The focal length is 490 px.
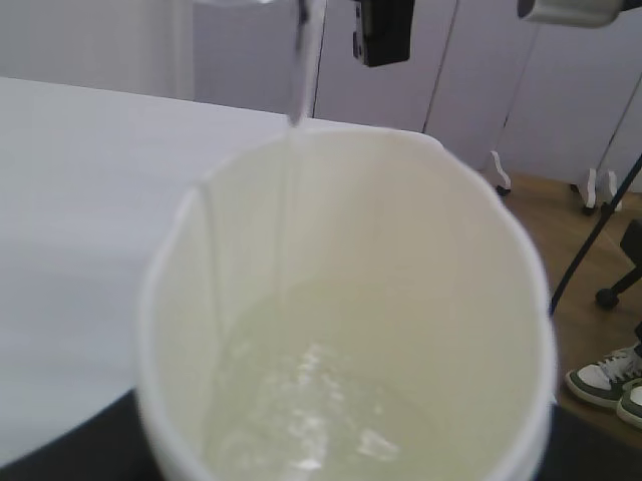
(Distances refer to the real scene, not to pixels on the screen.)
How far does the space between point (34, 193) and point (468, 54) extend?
4.282ft

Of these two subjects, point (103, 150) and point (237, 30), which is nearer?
point (103, 150)

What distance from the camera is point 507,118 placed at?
5.006 feet

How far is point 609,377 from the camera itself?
99.6 cm

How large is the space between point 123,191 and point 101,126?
4.57 inches

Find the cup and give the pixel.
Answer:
[346,302]

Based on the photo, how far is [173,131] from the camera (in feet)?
1.450

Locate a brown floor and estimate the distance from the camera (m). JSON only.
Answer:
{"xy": [562, 221], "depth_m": 1.562}

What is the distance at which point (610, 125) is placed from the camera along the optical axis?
1.576 metres

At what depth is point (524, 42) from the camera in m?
1.398

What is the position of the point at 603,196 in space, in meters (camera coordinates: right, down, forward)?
(0.946, -0.092, 1.670)

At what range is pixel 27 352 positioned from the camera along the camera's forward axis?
8.93 inches

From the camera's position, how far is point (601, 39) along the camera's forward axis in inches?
55.89

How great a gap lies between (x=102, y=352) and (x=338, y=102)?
4.064ft

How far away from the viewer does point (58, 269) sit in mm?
275

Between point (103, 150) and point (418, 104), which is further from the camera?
point (418, 104)

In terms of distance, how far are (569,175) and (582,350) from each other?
758 millimetres

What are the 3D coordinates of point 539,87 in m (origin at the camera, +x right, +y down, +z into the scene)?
(0.650, -0.408, 1.483)
